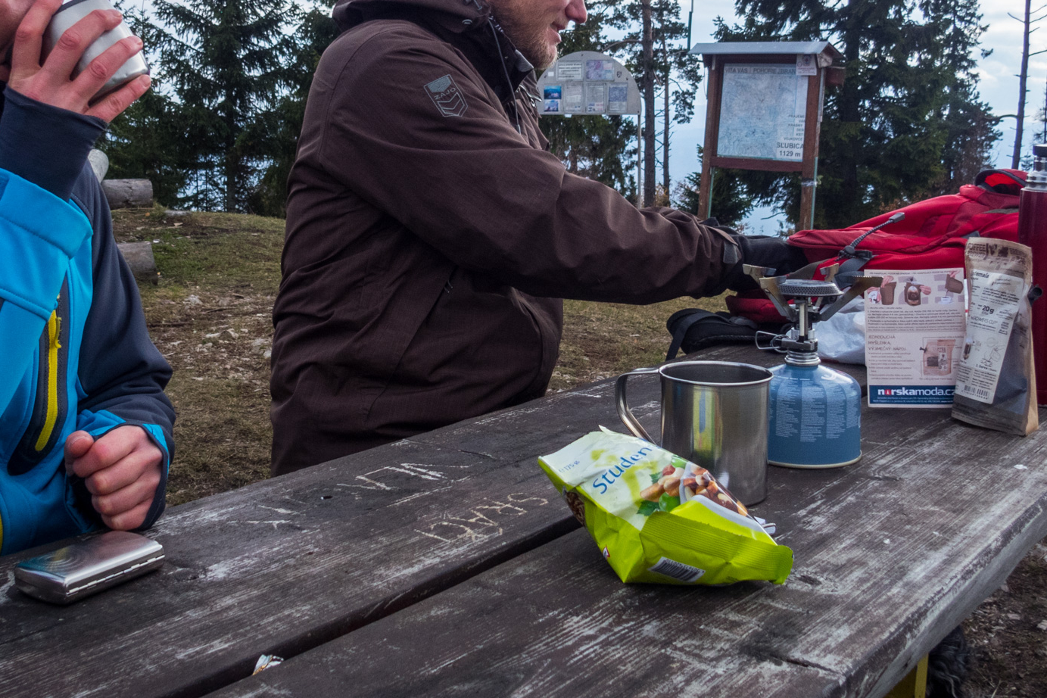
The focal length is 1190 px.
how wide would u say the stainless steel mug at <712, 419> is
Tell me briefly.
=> About 0.10 metres, judging by the image.
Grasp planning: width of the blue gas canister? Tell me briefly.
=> Probably around 0.09 metres.
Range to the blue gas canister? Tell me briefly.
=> Approximately 1.17 metres.
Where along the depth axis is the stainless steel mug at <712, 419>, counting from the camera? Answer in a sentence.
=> That's 1.05 metres.
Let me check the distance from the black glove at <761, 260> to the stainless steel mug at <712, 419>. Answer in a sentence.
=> The distance is about 0.59 metres.
